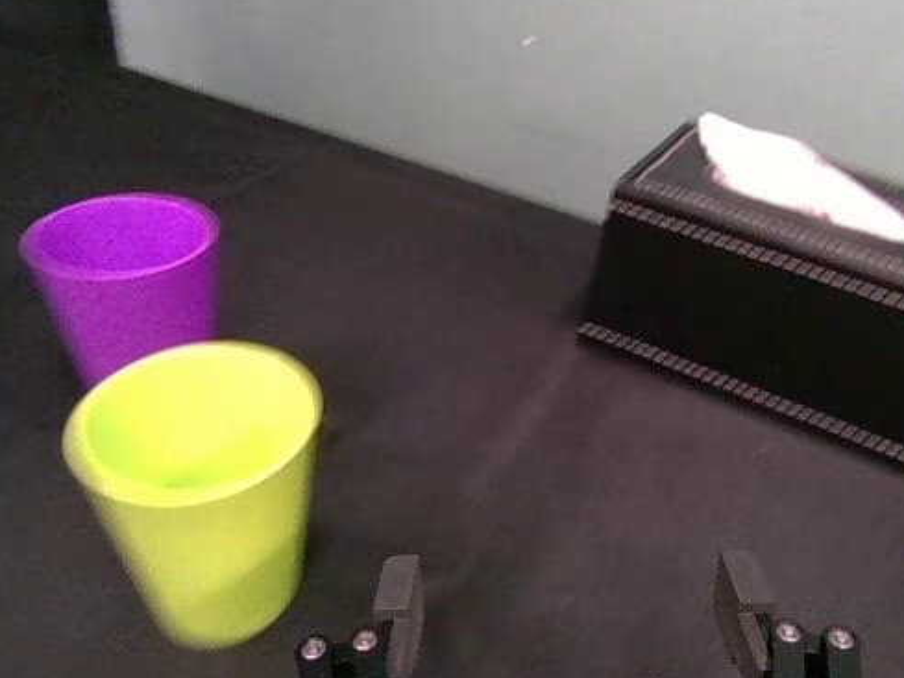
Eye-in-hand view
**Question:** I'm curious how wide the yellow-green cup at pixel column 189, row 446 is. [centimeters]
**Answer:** 6.4 cm

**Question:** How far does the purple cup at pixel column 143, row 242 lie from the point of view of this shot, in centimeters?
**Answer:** 30.9 cm

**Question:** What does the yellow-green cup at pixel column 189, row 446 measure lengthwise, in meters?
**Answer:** 0.091 m

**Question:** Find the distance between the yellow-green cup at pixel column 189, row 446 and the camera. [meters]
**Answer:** 0.236 m

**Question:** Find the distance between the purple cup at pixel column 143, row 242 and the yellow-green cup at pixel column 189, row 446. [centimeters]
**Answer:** 11.8 cm

